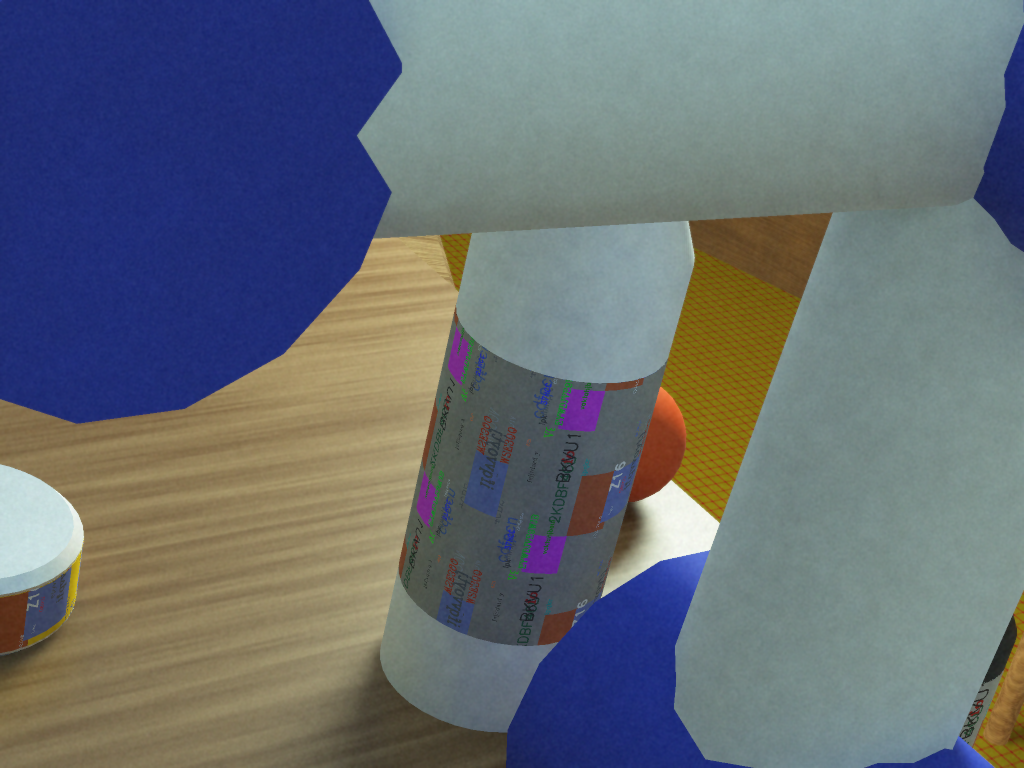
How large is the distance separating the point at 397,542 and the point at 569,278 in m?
0.220

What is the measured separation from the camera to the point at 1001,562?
20.54 inches

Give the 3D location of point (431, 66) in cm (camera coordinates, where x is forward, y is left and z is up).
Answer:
(41.5, 1.6, 6.3)

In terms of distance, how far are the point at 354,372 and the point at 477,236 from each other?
0.287 m

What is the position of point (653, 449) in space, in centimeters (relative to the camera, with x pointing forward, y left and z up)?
(89.1, -6.0, -2.8)

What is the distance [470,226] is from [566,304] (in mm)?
233

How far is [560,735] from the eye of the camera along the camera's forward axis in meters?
0.593

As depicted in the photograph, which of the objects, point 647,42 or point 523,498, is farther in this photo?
point 523,498

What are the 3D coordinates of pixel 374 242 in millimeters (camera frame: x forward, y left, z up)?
(1101, 73, 75)

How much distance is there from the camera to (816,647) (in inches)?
20.95

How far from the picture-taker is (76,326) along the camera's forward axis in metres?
0.401

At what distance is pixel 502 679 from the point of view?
2.473 feet

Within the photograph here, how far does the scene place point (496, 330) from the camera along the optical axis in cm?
69.5

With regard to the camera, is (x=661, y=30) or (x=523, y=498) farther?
(x=523, y=498)

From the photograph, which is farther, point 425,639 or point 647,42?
point 425,639

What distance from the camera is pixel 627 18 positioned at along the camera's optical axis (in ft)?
1.393

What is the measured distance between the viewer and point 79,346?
40.4 centimetres

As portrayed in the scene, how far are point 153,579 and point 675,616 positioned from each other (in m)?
0.280

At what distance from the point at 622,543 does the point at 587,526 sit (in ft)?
0.555

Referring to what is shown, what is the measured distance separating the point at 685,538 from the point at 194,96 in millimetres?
551

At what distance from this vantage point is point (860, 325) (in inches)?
19.91
